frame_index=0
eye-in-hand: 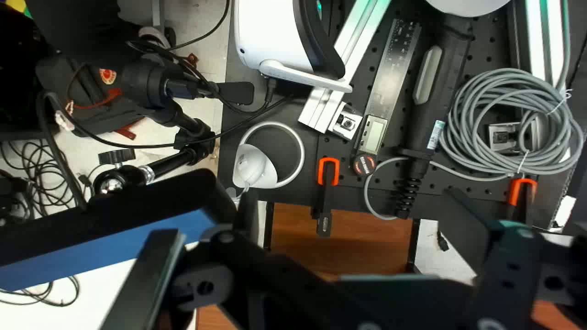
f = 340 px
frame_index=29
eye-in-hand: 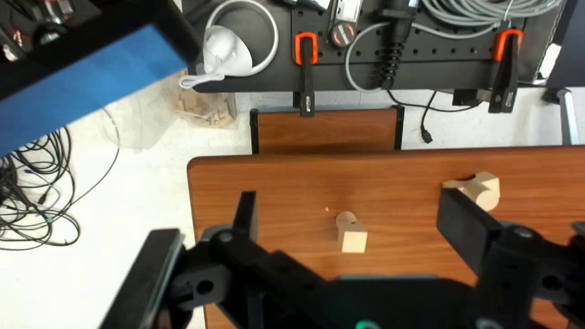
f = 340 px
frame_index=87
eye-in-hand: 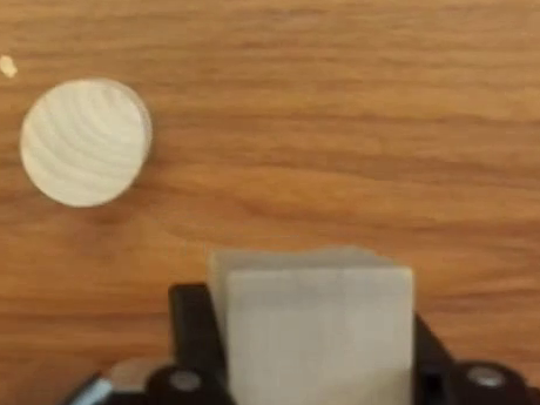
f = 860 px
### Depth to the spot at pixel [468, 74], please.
About 23.6 centimetres.

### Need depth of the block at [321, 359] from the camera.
About 14.6 centimetres.

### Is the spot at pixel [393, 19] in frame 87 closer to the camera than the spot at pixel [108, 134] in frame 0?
Yes.

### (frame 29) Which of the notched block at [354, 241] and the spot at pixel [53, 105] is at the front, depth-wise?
The spot at pixel [53, 105].

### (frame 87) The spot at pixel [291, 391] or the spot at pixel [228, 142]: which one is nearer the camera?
The spot at pixel [291, 391].

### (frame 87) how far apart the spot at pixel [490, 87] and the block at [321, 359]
About 11.7 centimetres.

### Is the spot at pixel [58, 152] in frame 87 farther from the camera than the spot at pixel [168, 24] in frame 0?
No.

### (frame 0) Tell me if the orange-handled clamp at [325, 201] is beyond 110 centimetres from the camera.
No.

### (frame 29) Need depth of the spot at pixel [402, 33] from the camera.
About 41.4 centimetres.

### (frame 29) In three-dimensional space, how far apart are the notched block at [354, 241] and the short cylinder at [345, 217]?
About 4.2 centimetres.

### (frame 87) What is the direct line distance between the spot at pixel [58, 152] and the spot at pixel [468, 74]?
About 11.1 centimetres.

